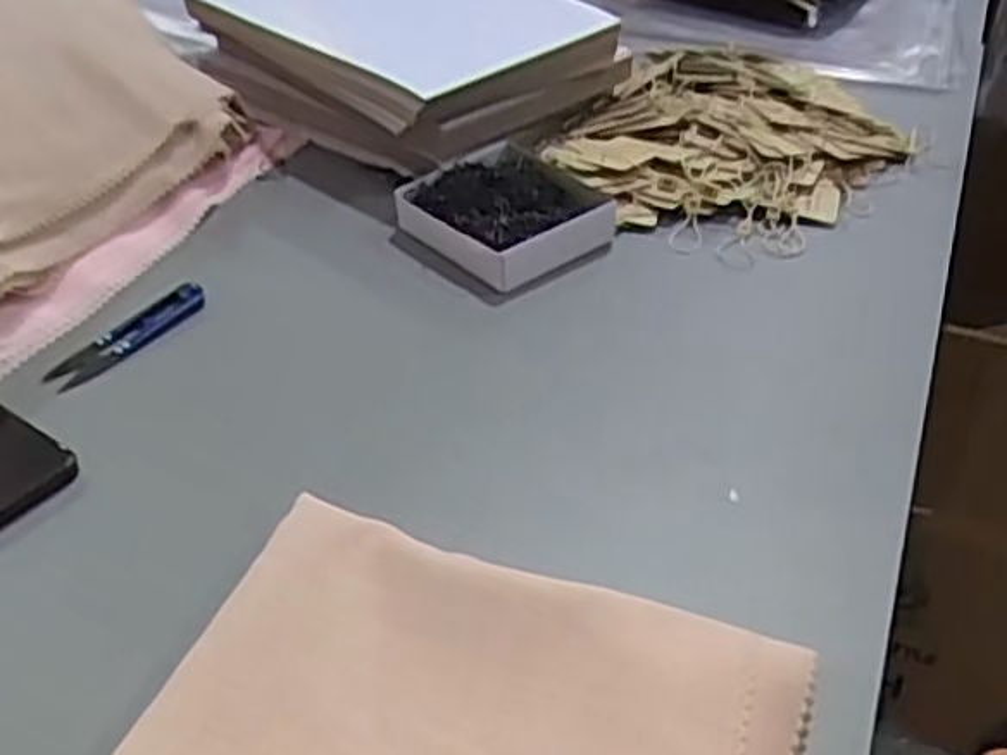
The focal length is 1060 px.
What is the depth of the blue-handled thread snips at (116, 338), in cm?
58.7
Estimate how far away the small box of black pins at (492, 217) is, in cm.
66.3
